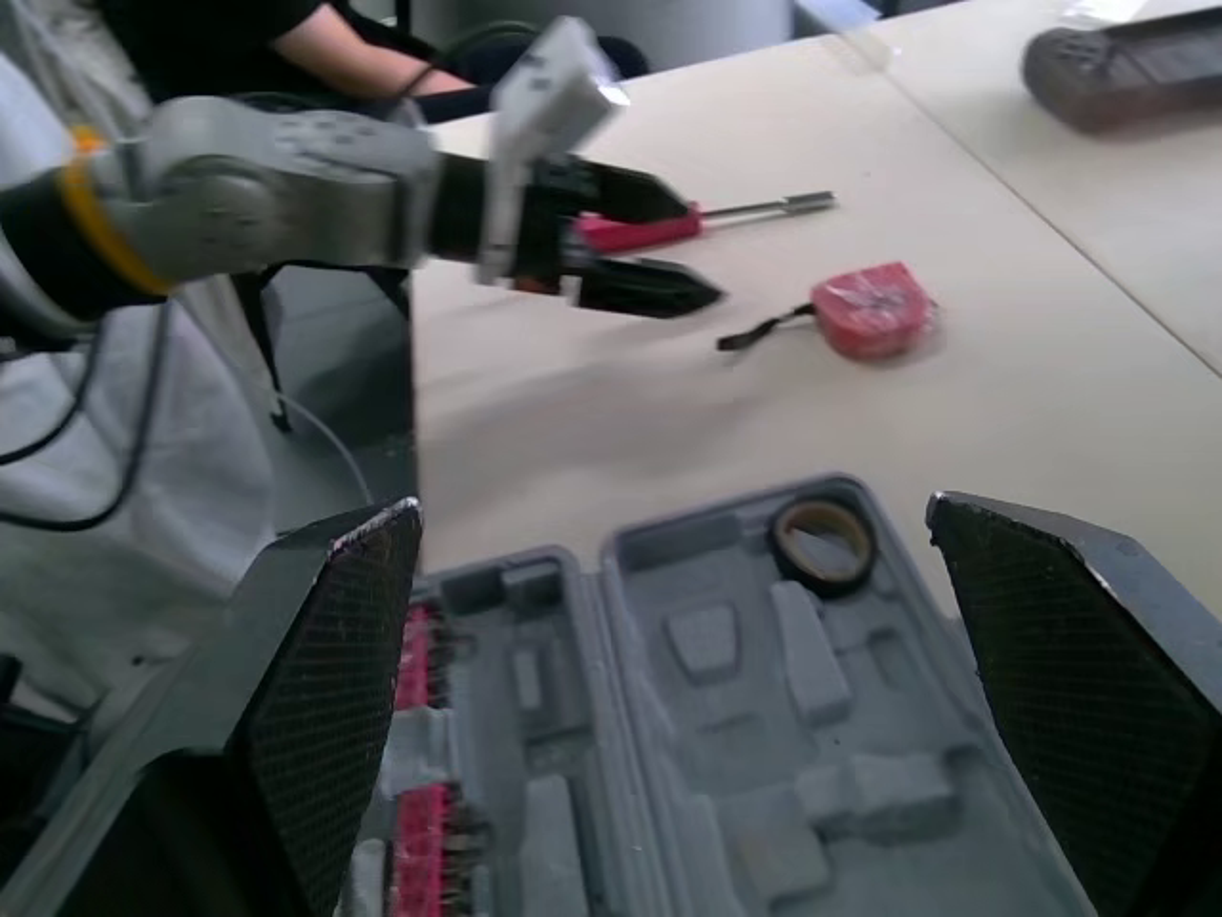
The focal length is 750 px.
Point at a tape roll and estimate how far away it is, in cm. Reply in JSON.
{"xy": [808, 516], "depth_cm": 32.4}
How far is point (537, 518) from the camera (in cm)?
36.4
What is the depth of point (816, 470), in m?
0.354
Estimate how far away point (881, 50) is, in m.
0.631
